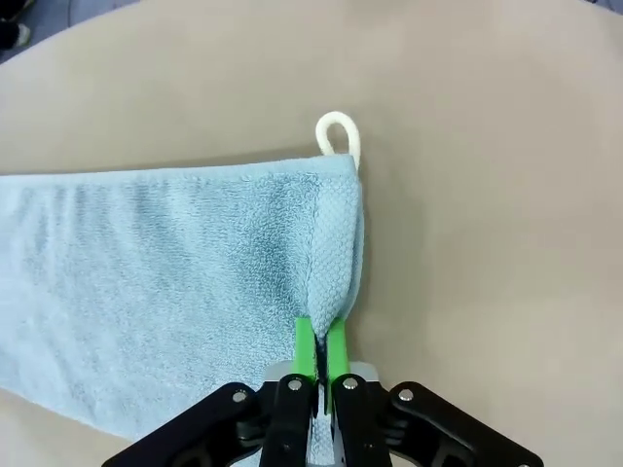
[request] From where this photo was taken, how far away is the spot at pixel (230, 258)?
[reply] about 0.157 meters
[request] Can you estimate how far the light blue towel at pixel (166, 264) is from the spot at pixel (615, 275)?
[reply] about 0.254 meters
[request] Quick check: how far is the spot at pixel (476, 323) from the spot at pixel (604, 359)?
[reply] about 0.108 meters
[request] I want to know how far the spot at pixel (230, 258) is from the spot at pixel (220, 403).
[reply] about 0.076 meters
